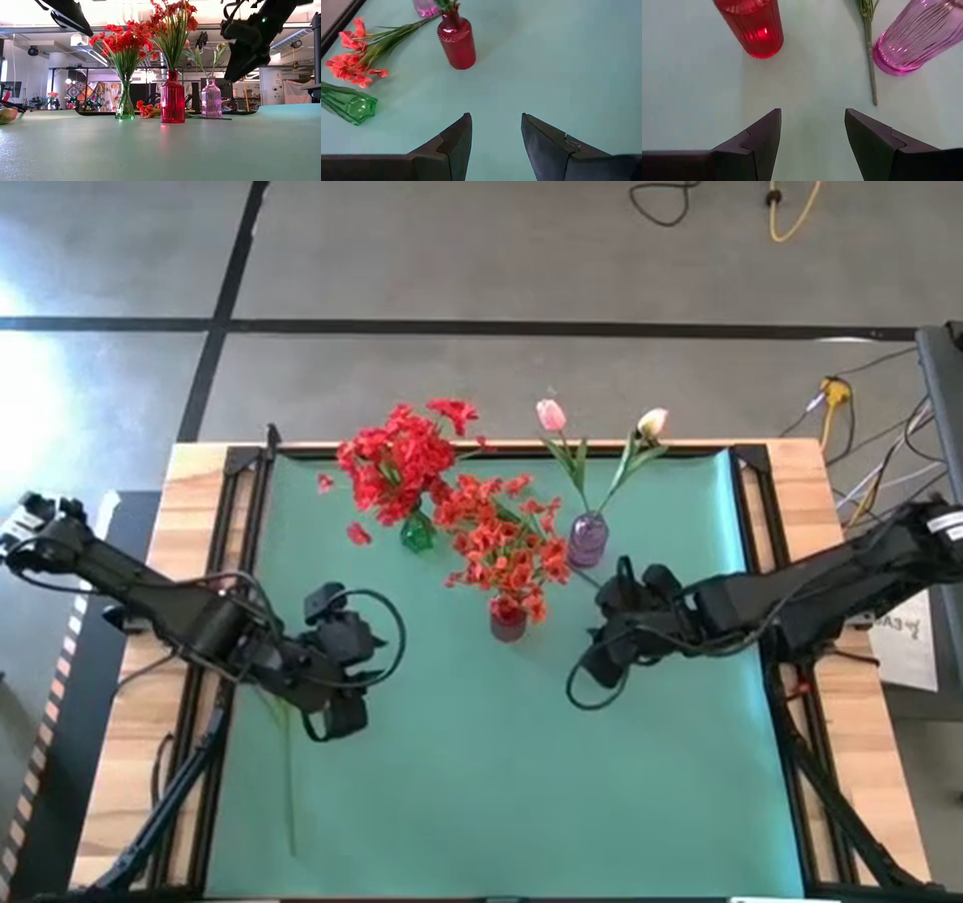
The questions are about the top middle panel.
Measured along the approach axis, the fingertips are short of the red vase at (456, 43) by 178 millimeters.
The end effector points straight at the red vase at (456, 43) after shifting 53 millimeters to the left and 40 millimeters up.
